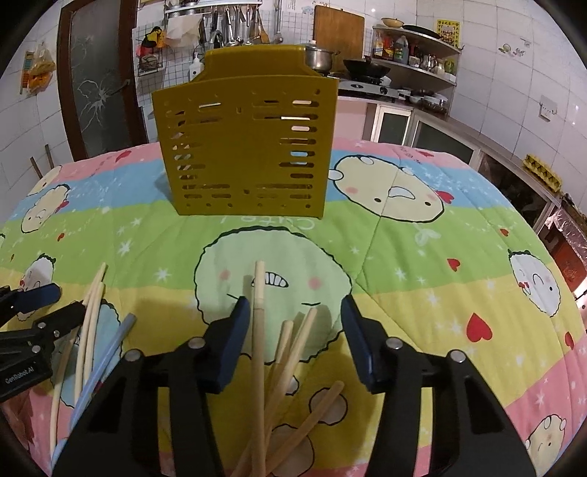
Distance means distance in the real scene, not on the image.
Q: Next, the distance between the spot at (345, 65) and the spot at (291, 413). Tell me briefly.
A: Approximately 63.9 in.
Q: From the camera, how far is the spot at (345, 65)? Answer in a sentence.
A: Its depth is about 43.5 in.
Q: the depth at the spot at (284, 274)? Tell me briefly.
A: Roughly 6.3 in from the viewpoint.
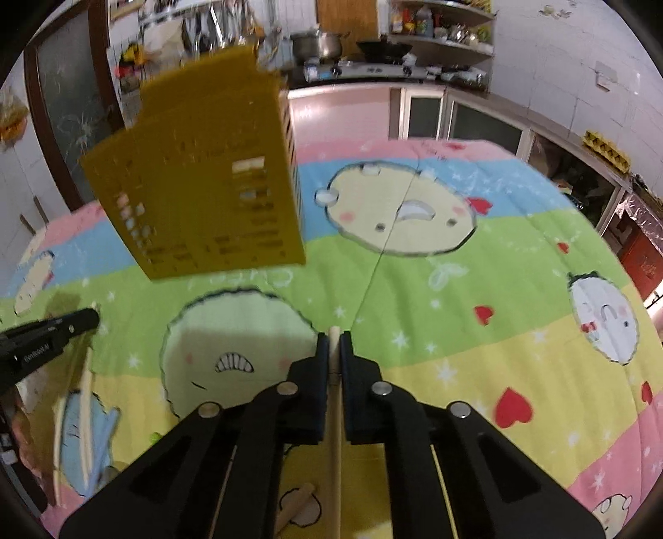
Q: Next, the distance between the spot at (171, 377) and the spot at (172, 134). Tell me briefly.
A: Approximately 5.8 in.
Q: From the camera, how far is the spot at (543, 279)? Answer in a sentence.
A: Its depth is about 5.9 in.
Q: the depth at the spot at (171, 377)? Tell me briefly.
A: Roughly 5.1 in from the viewpoint.
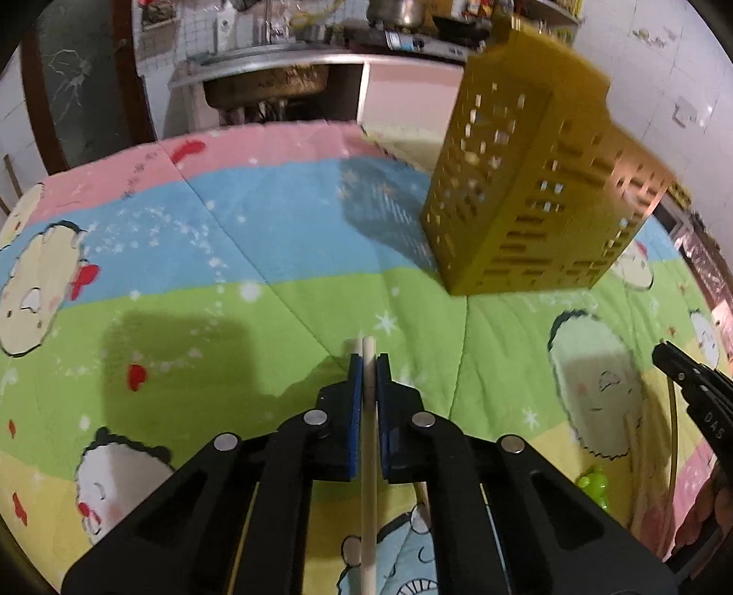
Q: Next, the distance between the spot at (255, 177) and the spot at (308, 277). Tell me briefly.
A: Approximately 4.2 in.
Q: From the camera, how far is the spot at (308, 277)? Answer in a sentence.
A: Its depth is about 6.2 in.
Q: the depth at the spot at (565, 446)? Tell me briefly.
A: Roughly 4.5 in from the viewpoint.
